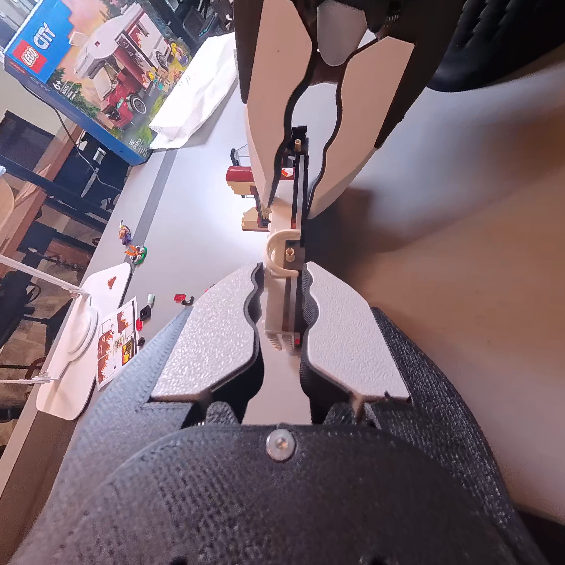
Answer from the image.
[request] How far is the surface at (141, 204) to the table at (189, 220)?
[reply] 18.8cm.
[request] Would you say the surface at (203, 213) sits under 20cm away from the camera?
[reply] No.
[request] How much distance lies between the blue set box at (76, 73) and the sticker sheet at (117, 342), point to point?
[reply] 48.2cm.
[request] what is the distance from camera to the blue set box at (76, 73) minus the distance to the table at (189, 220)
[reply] 7.6cm.
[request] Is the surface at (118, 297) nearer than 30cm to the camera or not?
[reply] No.
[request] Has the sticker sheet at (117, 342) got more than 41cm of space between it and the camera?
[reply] No.
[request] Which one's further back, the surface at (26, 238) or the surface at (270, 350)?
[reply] The surface at (26, 238).
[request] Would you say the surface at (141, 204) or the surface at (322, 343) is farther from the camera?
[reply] The surface at (141, 204).
